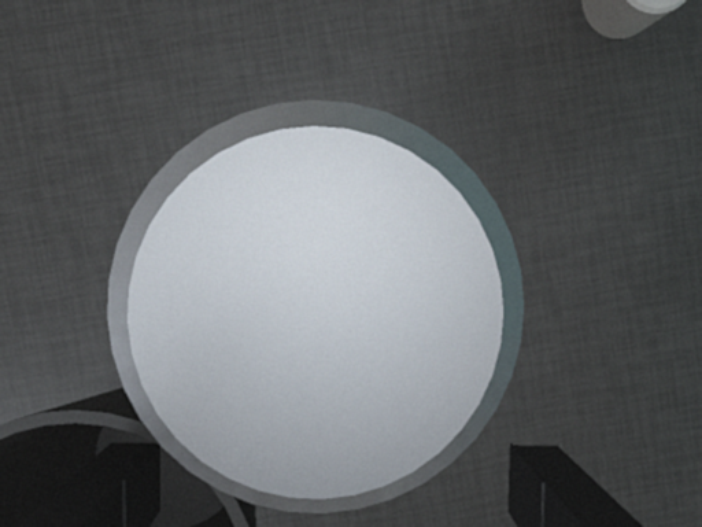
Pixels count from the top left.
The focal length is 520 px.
what is distance of the cup near (x=76, y=443) to the camera
[centimetres]
Answer: 17.9cm
what is distance of the can near (x=316, y=306) to the camera
[centimetres]
Answer: 6.3cm
what is distance of the surface at (x=188, y=132) to the camera
[centimetres]
Answer: 19.2cm
what is distance of the surface at (x=21, y=206) to the camera
[centimetres]
Answer: 19.1cm
what is distance of the surface at (x=299, y=77) to the camera
[centimetres]
Answer: 19.2cm
what is distance of the surface at (x=370, y=287) to the camera
[centimetres]
Answer: 6.3cm
What depth would a depth sensor at the camera report for the surface at (x=36, y=77)? [centimetres]
Answer: 18.9cm
the camera and the surface at (x=421, y=3) more than 30cm apart? True or false?
Answer: False
